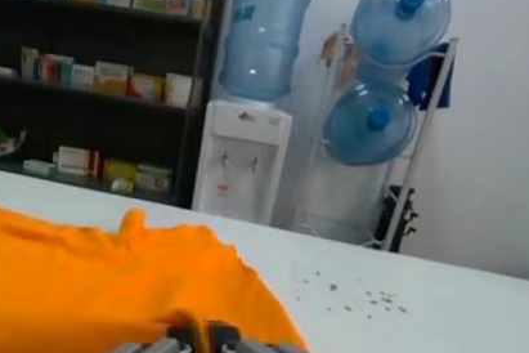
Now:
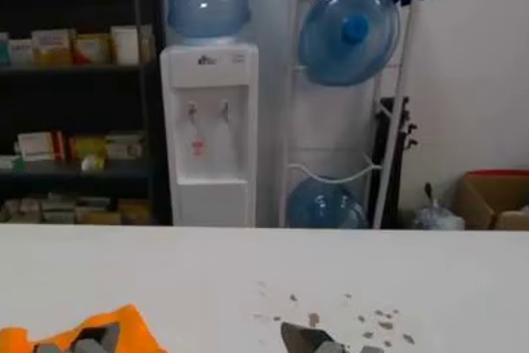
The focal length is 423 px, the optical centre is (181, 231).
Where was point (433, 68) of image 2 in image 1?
[439, 169]
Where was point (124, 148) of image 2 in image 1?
[152, 179]
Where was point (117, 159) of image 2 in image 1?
[144, 187]
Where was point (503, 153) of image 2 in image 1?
[491, 258]
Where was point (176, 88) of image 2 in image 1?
[216, 134]
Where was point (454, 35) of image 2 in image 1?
[461, 145]
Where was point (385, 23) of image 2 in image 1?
[404, 119]
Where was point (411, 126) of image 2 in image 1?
[412, 215]
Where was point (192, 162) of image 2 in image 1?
[215, 202]
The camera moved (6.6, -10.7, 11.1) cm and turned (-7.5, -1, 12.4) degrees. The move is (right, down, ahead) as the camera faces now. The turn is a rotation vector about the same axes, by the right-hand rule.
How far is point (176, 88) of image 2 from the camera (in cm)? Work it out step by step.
Match in image 1: (216, 134)
Lens distortion: small
With the camera's turn undone = (216, 134) rotated by (7.5, 1, -12.4) degrees = (196, 67)
Shift in y = 67 - 88 = -21 px
Pixels from centre = 67 - 231 = -164 px
Depth = (focal length * move down - pixels from centre * move ahead) / shift = (423 * (-10.7) - (-164) * 11.1) / (-21) = (-4526.1 - (-1820.4)) / (-21) = -2705.7 / (-21) = 128.8 cm
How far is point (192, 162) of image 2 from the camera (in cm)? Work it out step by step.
Match in image 1: (215, 202)
Lens distortion: small
With the camera's turn undone = (215, 202) rotated by (7.5, 1, -12.4) degrees = (210, 138)
Shift in y = 138 - 162 = -24 px
Pixels from centre = 138 - 231 = -93 px
Depth = (focal length * move down - pixels from centre * move ahead) / shift = (423 * (-10.7) - (-93) * 11.1) / (-24) = (-4526.1 - (-1032.3)) / (-24) = -3493.8 / (-24) = 145.6 cm
